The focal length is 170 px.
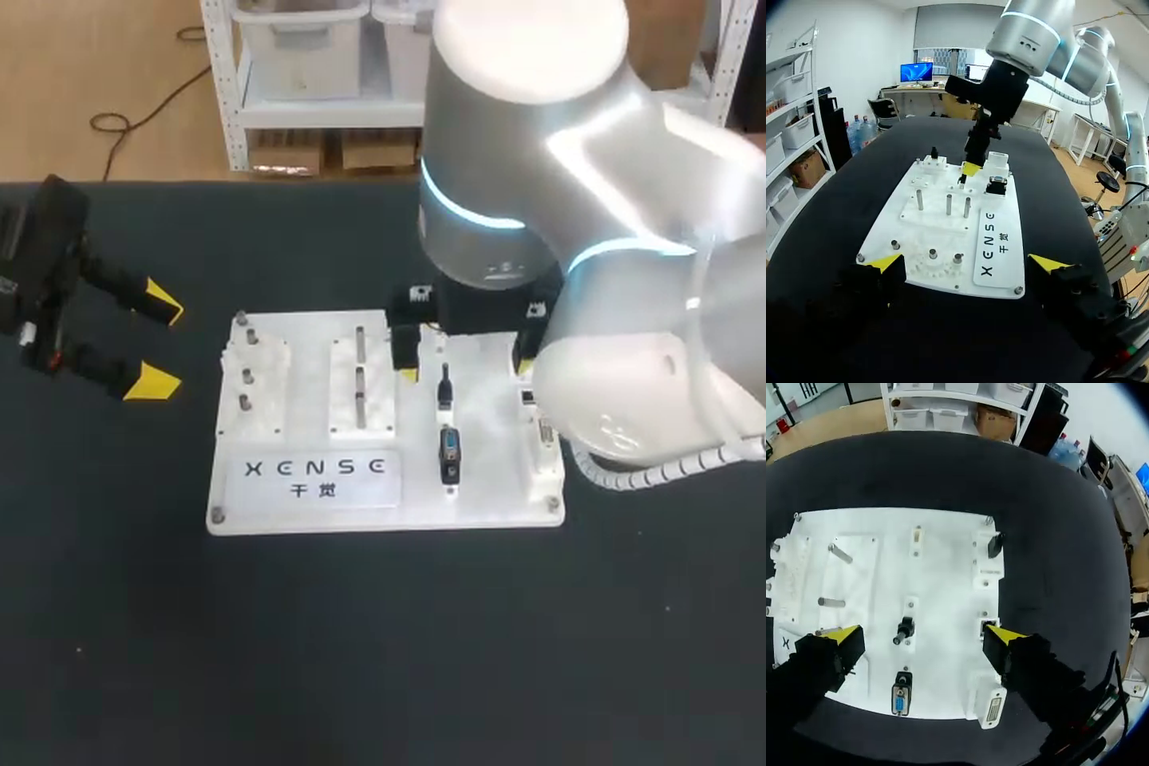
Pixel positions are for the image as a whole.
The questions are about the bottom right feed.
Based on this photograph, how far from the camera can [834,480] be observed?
189mm

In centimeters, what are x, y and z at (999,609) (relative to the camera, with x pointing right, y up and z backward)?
(4.8, -3.9, -18.6)

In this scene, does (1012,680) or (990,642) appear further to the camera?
(990,642)

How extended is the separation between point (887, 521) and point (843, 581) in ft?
0.284

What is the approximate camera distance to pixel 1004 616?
0.185 meters

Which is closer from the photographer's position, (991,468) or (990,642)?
(990,642)

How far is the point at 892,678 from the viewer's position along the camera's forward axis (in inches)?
5.66

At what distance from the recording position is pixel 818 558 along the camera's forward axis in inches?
6.13

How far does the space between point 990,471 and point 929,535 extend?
158 mm

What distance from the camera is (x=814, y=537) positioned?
0.160 metres

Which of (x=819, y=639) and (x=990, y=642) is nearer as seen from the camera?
(x=819, y=639)

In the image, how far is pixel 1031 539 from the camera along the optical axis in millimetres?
217

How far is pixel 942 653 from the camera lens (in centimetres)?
15.9

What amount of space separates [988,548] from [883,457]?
0.233 m

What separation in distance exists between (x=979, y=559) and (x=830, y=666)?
15.2cm

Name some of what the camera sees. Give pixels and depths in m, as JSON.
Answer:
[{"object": "multi-pin plug", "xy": [899, 694], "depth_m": 0.106}]

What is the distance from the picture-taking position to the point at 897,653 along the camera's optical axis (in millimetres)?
151

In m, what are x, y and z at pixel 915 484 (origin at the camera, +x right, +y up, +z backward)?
(-0.055, 0.126, -0.207)
